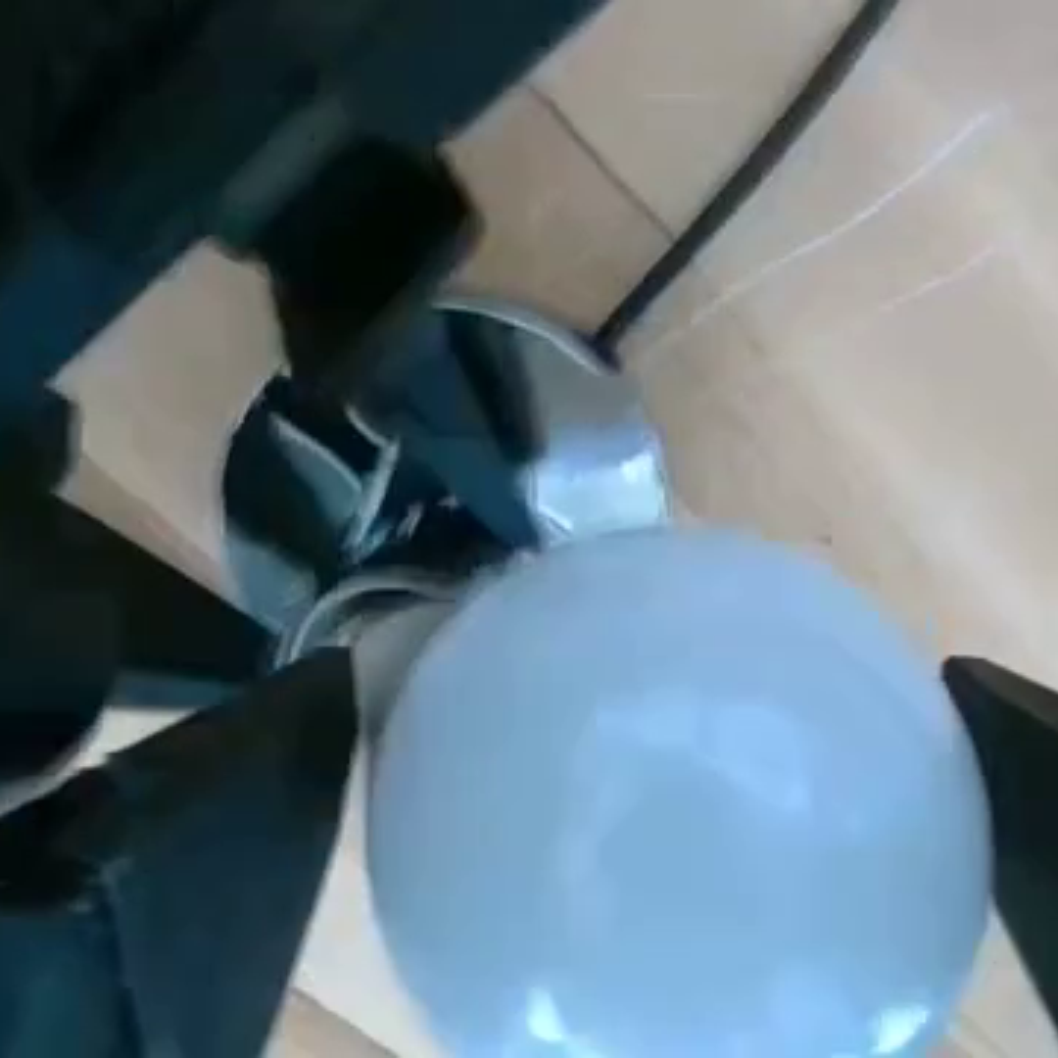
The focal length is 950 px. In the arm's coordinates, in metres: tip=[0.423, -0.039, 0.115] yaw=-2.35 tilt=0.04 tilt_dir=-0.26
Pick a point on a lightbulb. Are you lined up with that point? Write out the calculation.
Lightbulb: pixel (674, 792)
Spot straight below the gripper: (653, 693)
Gap right in the picture ≈ 0.000 m
Gap up in the picture ≈ 0.004 m
Picture right, in the arm's axes = (cos(yaw), sin(yaw)) = (cos(-2.35), sin(-2.35)) = (-0.703, -0.711)
Picture up, in the arm's axes = (-sin(yaw), cos(yaw)) = (0.711, -0.703)
Move = gap right × picture right + gap up × picture up = 0.000 × (-0.703, -0.711) + 0.004 × (0.711, -0.703) = (0.003, -0.003) m
New position = tip + move = (0.423, -0.039) + (0.003, -0.003) = (0.426, -0.042) m
Distance to move = √(0.003² + (-0.003)²) = 0.004 m
Lined up (within 0.02 m)? 0.004 < 0.02, so yes
